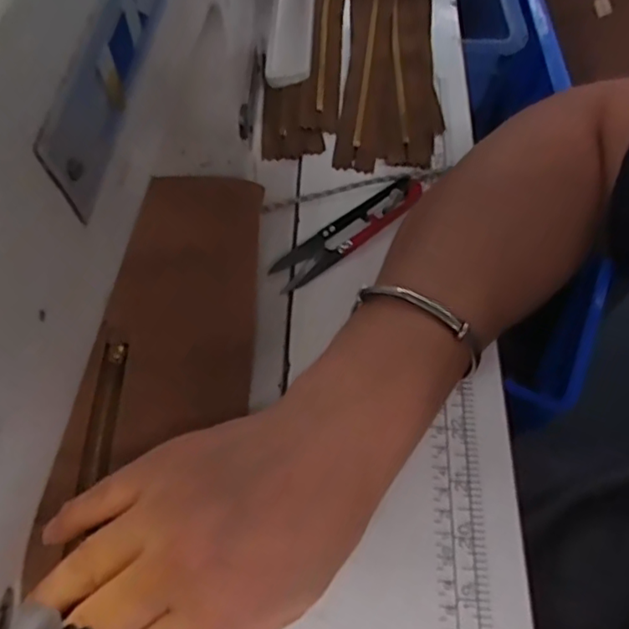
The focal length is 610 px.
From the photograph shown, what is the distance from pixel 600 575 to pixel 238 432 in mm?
312

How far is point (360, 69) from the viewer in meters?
0.418

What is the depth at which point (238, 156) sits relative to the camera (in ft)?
1.094

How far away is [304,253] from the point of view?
34.6 centimetres

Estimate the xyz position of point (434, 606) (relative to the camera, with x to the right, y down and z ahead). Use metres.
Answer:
(0.052, 0.126, 0.260)

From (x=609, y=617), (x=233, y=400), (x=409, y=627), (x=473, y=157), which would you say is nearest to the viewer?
(x=409, y=627)

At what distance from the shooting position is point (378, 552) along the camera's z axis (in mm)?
273

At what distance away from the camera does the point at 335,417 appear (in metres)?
0.239

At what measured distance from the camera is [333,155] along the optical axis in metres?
0.384

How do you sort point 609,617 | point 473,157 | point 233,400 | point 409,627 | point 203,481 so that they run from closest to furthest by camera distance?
point 203,481
point 409,627
point 233,400
point 473,157
point 609,617

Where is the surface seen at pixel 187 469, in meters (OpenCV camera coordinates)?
(-0.047, 0.058, 0.225)

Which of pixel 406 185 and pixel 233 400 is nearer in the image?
pixel 233 400

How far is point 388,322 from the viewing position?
26.1 cm

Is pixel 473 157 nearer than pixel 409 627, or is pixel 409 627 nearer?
pixel 409 627

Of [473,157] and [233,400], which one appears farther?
[473,157]

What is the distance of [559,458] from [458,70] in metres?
0.299

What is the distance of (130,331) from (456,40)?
317 mm

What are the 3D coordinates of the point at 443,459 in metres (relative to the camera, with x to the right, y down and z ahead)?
(0.062, 0.070, 0.292)

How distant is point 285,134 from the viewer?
38.7cm

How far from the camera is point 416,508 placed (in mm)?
281

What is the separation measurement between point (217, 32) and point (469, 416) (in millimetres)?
214

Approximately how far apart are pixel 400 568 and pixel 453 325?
110mm

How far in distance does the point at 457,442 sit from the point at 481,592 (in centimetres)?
6.7
